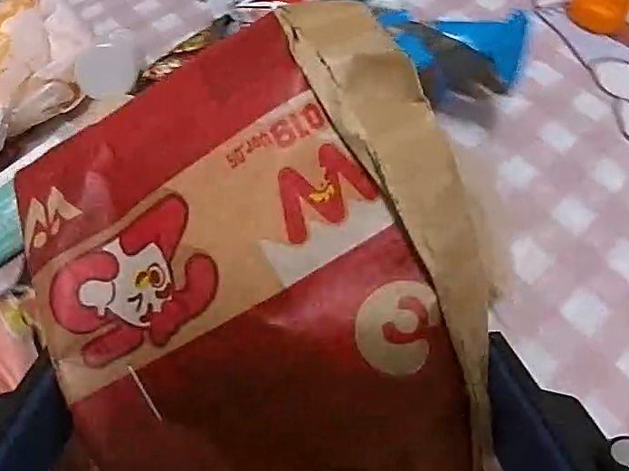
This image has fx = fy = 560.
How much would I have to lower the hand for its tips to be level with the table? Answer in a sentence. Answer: The drop is 0.9 inches.
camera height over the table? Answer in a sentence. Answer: It's 5.7 inches up.
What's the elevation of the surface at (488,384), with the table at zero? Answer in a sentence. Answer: Its height is 1.6 inches.
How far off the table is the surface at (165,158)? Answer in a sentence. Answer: Its height is 3.0 inches.
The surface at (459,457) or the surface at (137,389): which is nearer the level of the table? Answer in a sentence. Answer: The surface at (459,457) is lower.
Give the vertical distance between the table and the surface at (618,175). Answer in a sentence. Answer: Its height is 0.0 inches.
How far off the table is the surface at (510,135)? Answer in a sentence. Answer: It's 0.0 inches up.
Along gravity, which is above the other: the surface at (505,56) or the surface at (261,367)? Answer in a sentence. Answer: It's the surface at (261,367).
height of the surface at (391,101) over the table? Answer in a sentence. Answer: Its height is 3.1 inches.
